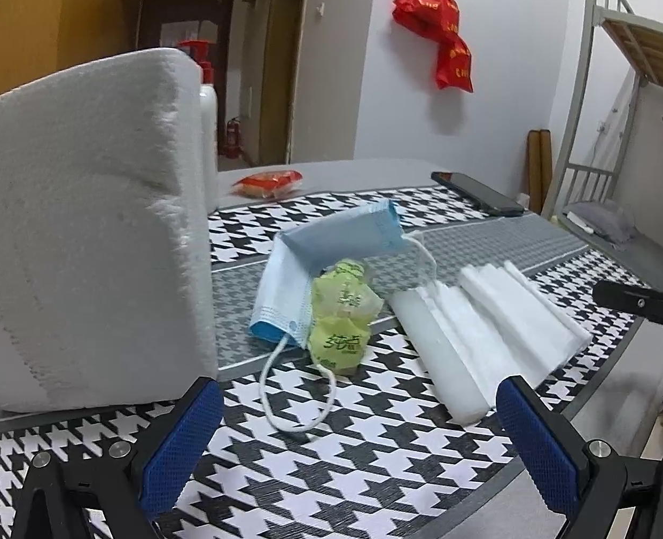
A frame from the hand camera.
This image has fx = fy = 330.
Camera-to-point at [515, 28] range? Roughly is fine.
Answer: 1314 mm.
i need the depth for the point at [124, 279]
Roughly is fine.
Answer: 111 mm.
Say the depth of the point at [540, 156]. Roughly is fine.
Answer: 1872 mm.
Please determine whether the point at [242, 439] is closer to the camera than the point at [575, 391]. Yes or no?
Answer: Yes.
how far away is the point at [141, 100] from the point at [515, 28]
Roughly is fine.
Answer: 2158 mm.
